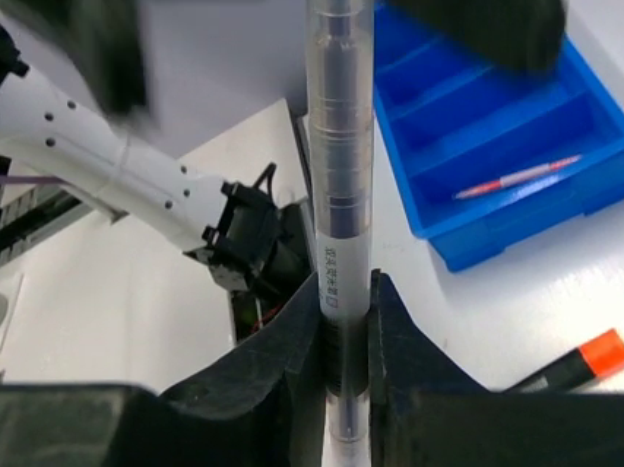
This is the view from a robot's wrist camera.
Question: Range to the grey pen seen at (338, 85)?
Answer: approx. 82 mm

